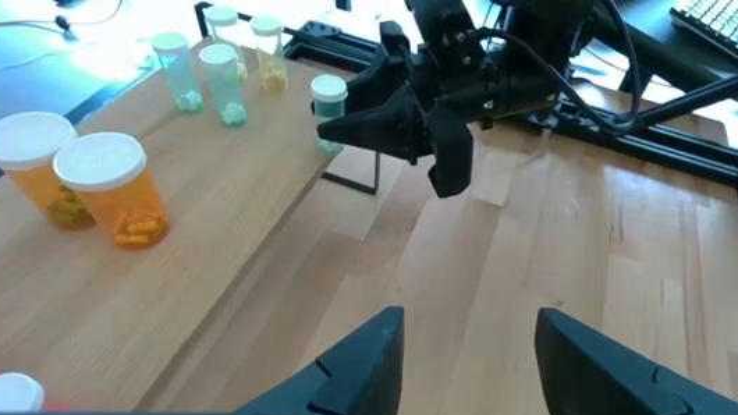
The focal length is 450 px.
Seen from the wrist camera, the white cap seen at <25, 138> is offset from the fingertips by 24.3 centimeters to the left.
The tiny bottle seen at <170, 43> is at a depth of 34.0 centimeters.
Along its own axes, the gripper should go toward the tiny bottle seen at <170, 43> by 20.9 centimeters to the left and 9.1 centimeters up.
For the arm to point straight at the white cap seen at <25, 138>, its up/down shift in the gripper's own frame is 3.1 centimeters up.
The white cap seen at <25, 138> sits 25.7 centimeters from the camera.
